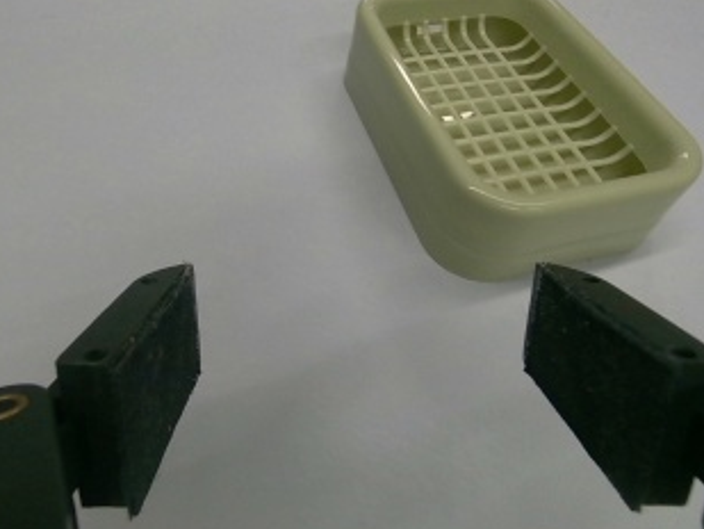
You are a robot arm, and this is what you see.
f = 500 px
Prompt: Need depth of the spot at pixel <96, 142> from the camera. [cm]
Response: 17.9 centimeters.

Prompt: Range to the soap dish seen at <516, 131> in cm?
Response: 18.1 centimeters.

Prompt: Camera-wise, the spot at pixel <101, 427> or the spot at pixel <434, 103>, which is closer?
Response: The spot at pixel <101, 427>.

